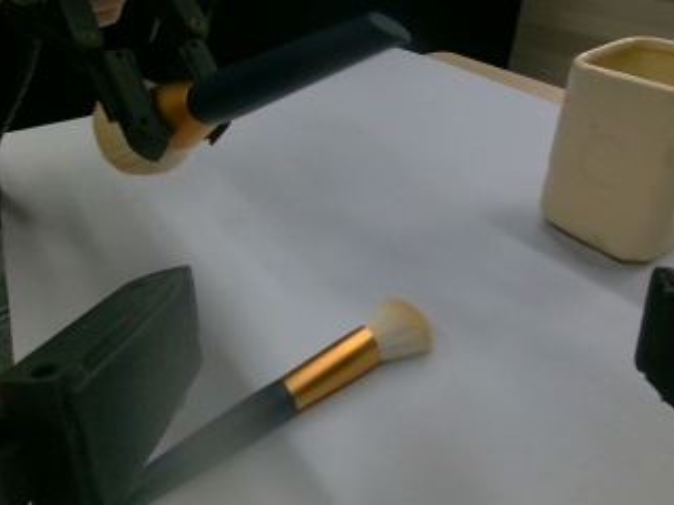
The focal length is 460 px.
> I need the actual distance from the spot at pixel (470,184) to the spot at pixel (536,243), not the on-screen one. In cm, please. Reply in plain English.
I'd say 8.2cm.
> Tell me the distance from the viewpoint to the spot at pixel (405,131). In cm, please. Reply in plain English.
The spot at pixel (405,131) sits about 43.6cm away.
> distance from camera to the spot at pixel (622,139)? In cm, please. Reply in plain English.
Looks like 23.2cm.
> Guess how far the spot at pixel (470,184) is from the lens. In cm, please. Reply in plain English.
Approximately 35.4cm.
> Is the spot at pixel (266,405) in excess of 30cm from the lens?
Nope.
> Report the depth difference of the spot at pixel (213,156) with respect to the spot at pixel (536,243). In cm, please. Reply in plain English.
I'd say 13.0cm.
> distance from camera to the spot at pixel (504,87)? In cm, please. Reply in plain English.
Depth: 51.1cm.
> What distance separates the spot at pixel (405,131) from the spot at pixel (213,156)? In cm, please. Reply in plain English.
They're about 18.0cm apart.
